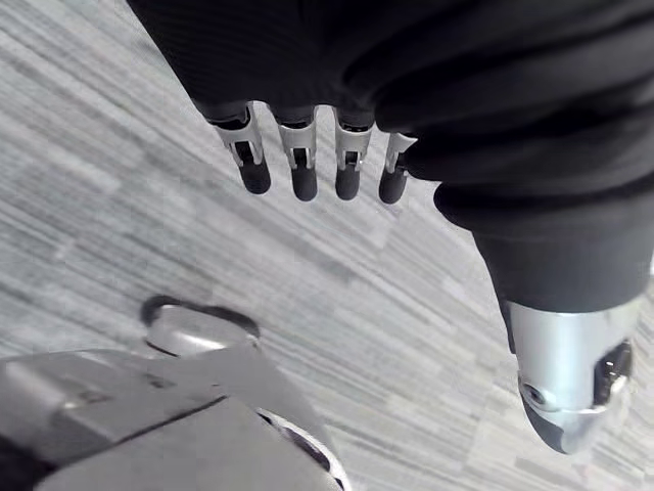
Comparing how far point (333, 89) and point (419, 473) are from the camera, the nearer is point (333, 89).
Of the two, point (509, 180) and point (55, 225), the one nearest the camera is point (509, 180).
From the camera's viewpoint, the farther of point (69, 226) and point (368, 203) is point (368, 203).
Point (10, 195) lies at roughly 41.9 cm from the camera.
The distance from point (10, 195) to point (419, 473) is 93.1 cm.
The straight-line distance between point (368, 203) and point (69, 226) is 52.0 cm.
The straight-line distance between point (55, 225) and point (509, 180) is 58.3 cm.
